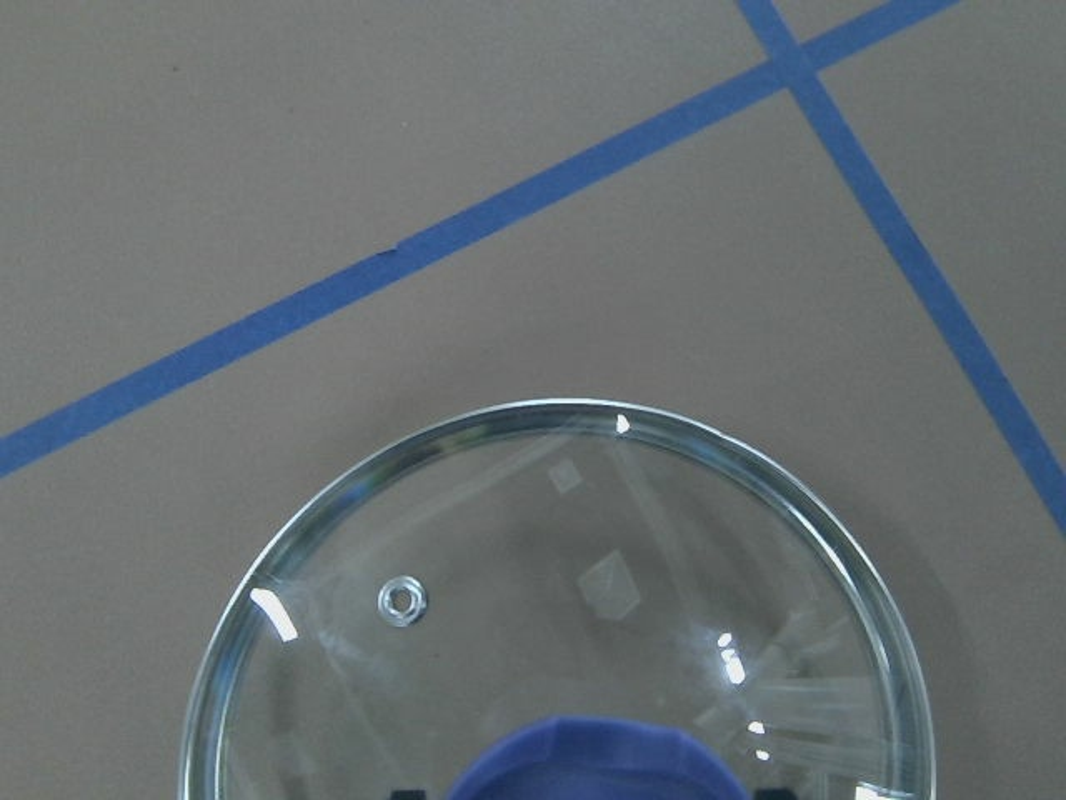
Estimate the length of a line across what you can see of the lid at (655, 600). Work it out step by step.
Real size ≈ 17.4 cm
Opposite edges: (232, 600), (890, 600)
Apparent size = 890 - 232 = 658 px
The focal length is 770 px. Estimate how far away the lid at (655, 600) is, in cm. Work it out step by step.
Depth = focal length × real size / apparent size = 770 × 17.4 / 658 = 20.4 cm
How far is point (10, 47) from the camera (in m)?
0.229
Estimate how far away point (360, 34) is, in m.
0.233
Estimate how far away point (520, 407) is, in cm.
20.7
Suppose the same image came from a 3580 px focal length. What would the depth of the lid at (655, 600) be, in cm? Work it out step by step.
Depth = focal length × real size / apparent size = 3580 × 17.4 / 658 = 94.7 cm
